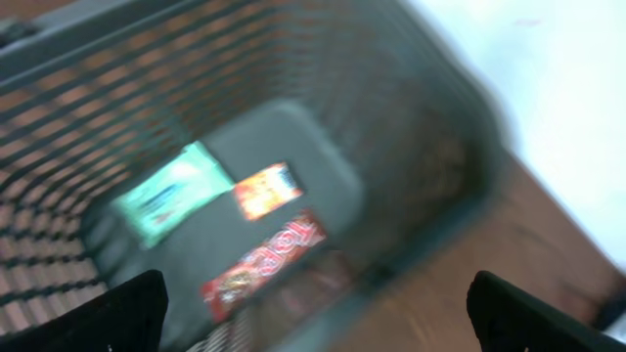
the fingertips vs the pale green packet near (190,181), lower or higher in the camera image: Lower
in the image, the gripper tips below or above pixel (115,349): Above
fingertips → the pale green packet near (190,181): 371 millimeters
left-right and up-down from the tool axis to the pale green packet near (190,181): Left: 168 millimeters / down: 122 millimeters
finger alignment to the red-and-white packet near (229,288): Left: 110 millimeters / down: 235 millimeters
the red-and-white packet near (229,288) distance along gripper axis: 228 millimeters
